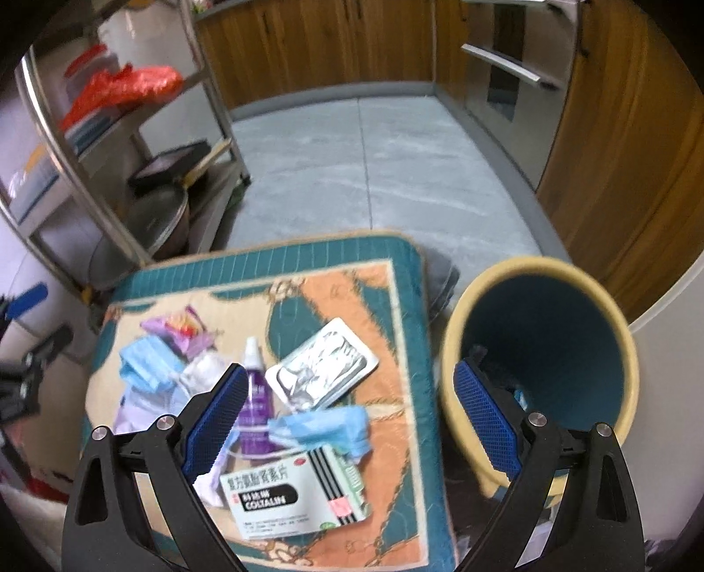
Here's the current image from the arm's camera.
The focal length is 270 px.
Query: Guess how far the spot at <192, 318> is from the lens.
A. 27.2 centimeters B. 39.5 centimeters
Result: A
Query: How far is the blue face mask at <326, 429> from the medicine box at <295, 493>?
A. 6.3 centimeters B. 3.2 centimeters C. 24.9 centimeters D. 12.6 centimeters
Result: A
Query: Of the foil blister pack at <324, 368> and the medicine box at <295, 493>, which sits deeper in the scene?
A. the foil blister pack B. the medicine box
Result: A
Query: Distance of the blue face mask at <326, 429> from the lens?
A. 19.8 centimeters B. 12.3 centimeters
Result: A
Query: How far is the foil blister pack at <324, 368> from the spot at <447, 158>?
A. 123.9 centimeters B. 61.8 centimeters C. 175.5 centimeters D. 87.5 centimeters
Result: D
